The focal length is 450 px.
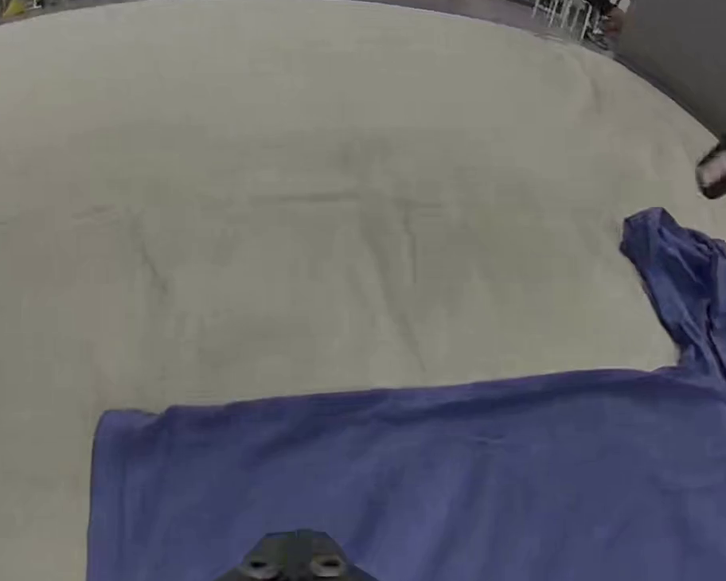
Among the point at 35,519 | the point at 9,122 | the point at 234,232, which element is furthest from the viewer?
the point at 9,122

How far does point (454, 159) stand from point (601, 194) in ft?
0.56

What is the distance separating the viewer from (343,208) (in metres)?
0.34

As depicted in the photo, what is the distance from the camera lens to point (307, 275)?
0.947 ft

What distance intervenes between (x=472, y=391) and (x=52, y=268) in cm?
28.0

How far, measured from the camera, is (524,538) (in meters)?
0.19

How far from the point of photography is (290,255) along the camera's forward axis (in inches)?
11.79

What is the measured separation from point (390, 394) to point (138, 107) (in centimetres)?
41.3

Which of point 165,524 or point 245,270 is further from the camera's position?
point 245,270

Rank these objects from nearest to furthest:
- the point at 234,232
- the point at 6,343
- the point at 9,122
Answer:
the point at 6,343, the point at 234,232, the point at 9,122

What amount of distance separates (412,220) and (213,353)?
7.35 inches

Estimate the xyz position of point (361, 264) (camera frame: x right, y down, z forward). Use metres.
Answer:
(-0.001, -0.017, 0.304)

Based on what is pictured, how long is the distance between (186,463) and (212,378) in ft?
0.17

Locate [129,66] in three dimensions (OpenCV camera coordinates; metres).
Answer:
(-0.307, -0.321, 0.525)

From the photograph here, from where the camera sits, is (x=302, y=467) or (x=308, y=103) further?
(x=308, y=103)

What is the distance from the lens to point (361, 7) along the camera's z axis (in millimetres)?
910

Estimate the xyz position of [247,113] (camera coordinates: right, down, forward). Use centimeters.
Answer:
(-11.5, -18.7, 44.1)

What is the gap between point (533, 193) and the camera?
1.370 ft

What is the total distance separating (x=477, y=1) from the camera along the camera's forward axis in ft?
15.35

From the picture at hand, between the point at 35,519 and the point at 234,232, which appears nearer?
the point at 35,519

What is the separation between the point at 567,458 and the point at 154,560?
21.5 centimetres

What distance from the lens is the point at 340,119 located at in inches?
17.93

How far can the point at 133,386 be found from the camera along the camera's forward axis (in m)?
0.21
